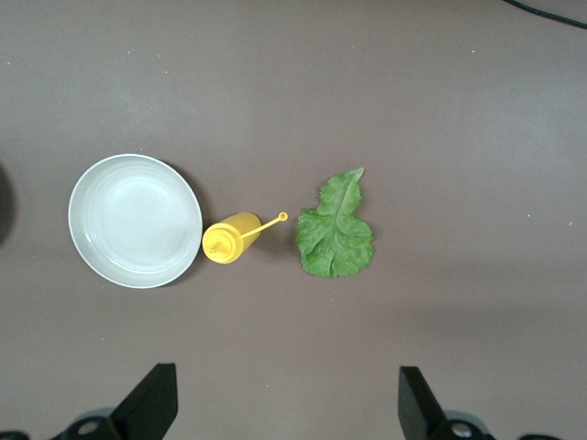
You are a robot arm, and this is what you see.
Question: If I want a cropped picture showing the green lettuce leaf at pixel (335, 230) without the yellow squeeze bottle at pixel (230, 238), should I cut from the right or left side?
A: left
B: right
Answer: A: left

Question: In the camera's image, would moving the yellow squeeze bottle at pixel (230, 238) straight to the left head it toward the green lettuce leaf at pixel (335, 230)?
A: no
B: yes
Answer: A: no

